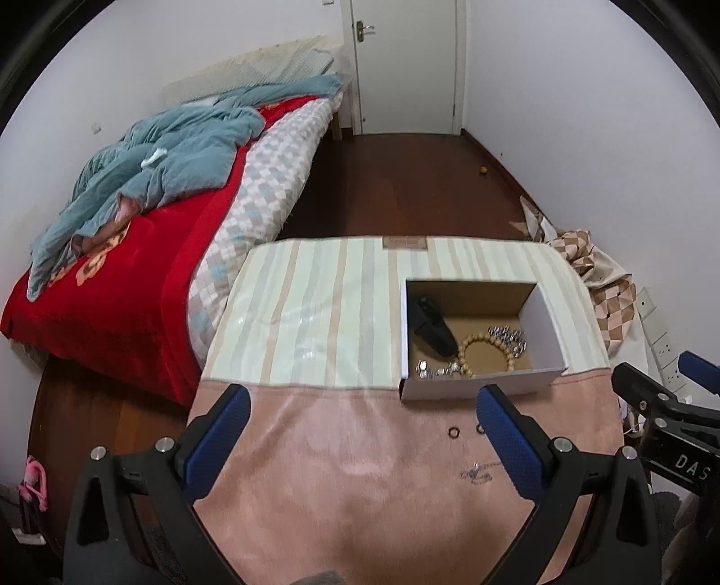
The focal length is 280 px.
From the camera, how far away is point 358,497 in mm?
226

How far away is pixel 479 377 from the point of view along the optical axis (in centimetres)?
22.9

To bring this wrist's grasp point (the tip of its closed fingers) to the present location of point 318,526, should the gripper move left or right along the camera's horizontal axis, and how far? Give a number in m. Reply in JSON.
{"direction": "left", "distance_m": 0.043}

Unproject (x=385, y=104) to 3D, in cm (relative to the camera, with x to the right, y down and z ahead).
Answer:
(18.4, -159.9, 176.7)

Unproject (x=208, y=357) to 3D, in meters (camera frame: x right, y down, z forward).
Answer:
(-0.212, 0.071, 0.334)

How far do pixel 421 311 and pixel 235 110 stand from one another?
96.6cm

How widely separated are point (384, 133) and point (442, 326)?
2.21 m

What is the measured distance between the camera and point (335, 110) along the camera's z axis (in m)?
1.29

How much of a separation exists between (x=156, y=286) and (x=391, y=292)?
0.37 m

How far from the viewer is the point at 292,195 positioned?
24.35 inches

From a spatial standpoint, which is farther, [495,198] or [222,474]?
[495,198]

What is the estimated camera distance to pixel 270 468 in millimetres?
245

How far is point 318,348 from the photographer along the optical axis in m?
0.33

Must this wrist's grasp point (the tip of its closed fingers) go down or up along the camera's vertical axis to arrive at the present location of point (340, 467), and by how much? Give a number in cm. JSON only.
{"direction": "down", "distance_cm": 13.0}

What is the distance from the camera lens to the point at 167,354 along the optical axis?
38.2 centimetres

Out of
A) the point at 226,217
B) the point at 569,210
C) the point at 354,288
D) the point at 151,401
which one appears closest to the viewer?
the point at 354,288

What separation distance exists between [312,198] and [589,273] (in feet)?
4.23

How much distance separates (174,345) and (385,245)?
38.1cm

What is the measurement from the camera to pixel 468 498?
215 millimetres

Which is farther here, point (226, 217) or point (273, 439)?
point (226, 217)

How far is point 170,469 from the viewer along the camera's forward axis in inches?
2.06

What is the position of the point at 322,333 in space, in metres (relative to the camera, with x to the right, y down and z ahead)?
(-0.050, 0.035, 0.347)

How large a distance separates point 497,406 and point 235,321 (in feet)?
1.18

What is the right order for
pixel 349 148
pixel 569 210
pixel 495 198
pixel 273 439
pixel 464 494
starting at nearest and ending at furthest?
pixel 464 494 → pixel 273 439 → pixel 569 210 → pixel 495 198 → pixel 349 148

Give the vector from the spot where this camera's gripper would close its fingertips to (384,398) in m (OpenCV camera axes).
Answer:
(0.024, 0.067, 0.161)

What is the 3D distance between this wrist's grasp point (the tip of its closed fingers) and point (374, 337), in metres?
0.21

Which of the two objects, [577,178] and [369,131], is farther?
[369,131]
